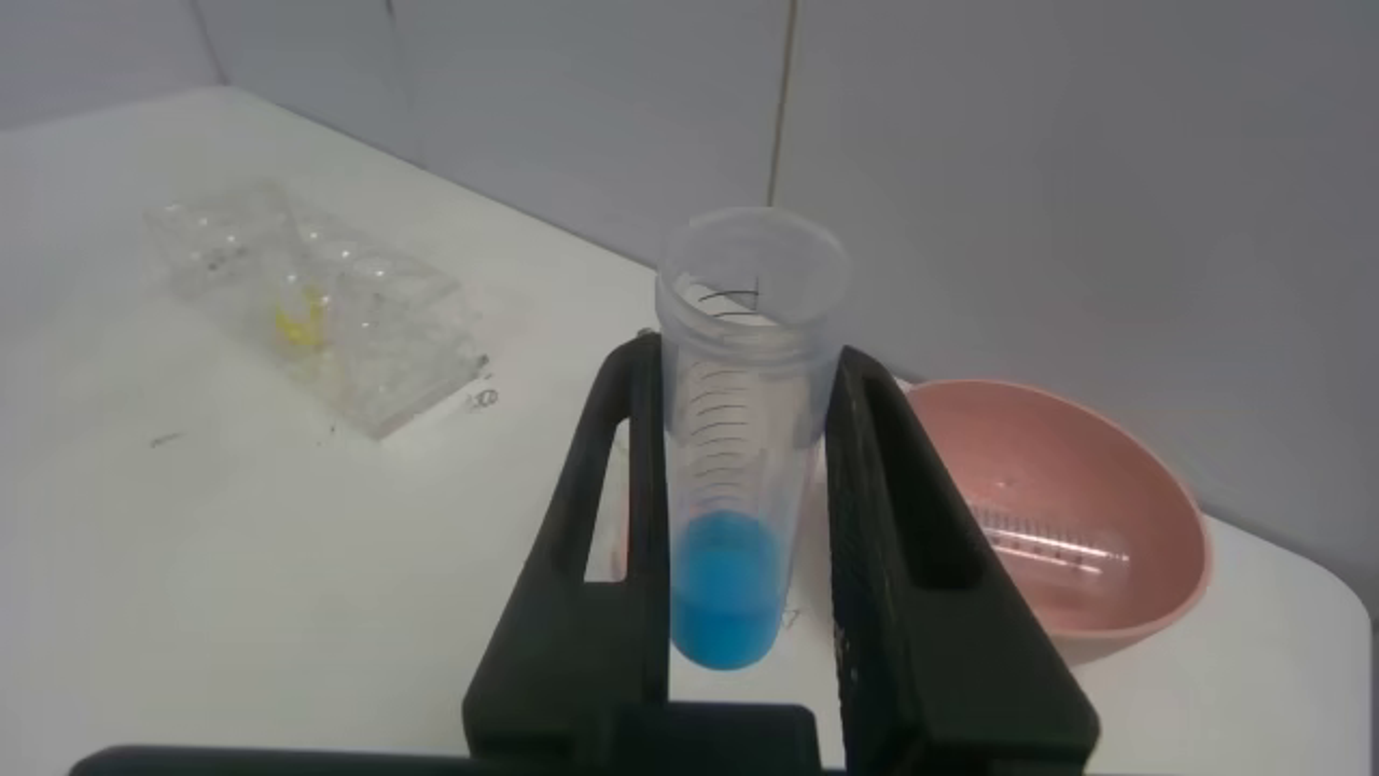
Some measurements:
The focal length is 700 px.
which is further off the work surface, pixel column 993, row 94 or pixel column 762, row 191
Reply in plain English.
Pixel column 993, row 94 is higher.
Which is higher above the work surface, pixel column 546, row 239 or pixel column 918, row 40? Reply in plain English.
Pixel column 918, row 40 is higher.
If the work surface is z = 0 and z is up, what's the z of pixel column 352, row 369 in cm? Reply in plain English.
Its height is 1.8 centimeters.
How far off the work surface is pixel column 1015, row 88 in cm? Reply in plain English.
It's 19.9 centimeters up.
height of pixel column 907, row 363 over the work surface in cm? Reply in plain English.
Its height is 1.6 centimeters.
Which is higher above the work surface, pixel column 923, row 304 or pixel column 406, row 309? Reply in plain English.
Pixel column 923, row 304 is higher.
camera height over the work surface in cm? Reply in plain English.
It's 30.3 centimeters up.
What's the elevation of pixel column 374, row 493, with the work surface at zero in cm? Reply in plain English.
Its height is 0.0 centimeters.
